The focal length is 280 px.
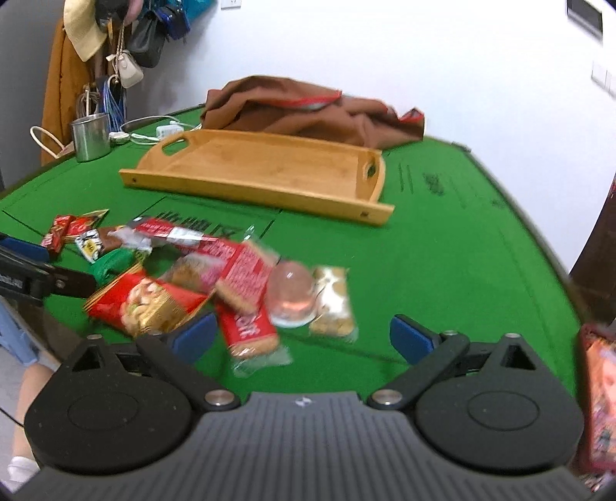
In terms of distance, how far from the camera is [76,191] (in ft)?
1.151

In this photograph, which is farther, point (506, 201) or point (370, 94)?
point (370, 94)

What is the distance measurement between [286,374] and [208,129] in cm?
53.2

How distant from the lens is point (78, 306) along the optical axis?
0.182 meters

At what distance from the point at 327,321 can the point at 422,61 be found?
93.8 cm

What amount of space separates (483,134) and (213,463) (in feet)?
3.587

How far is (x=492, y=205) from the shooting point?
45.5 cm

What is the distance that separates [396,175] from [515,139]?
2.293 ft

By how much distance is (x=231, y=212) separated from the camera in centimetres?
33.0

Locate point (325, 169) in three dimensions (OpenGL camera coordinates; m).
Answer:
(0.035, 0.120, -0.442)

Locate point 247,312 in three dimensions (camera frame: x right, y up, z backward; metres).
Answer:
(-0.039, -0.046, -0.192)

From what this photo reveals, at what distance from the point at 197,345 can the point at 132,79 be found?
97.6cm

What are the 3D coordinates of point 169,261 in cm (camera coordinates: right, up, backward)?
(-12.3, -1.4, -24.5)

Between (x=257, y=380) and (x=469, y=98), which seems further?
(x=469, y=98)

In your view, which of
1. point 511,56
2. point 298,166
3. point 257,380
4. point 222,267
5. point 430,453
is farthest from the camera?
point 511,56

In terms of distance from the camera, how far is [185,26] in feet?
2.201

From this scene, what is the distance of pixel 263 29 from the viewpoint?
812 millimetres

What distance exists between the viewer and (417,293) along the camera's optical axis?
24.3cm

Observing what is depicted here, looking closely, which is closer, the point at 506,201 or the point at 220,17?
the point at 506,201

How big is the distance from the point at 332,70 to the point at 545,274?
879 millimetres

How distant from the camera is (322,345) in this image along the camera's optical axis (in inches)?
7.49

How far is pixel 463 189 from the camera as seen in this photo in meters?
0.496

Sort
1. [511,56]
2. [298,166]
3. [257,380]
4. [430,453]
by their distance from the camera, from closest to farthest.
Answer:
[430,453], [257,380], [298,166], [511,56]
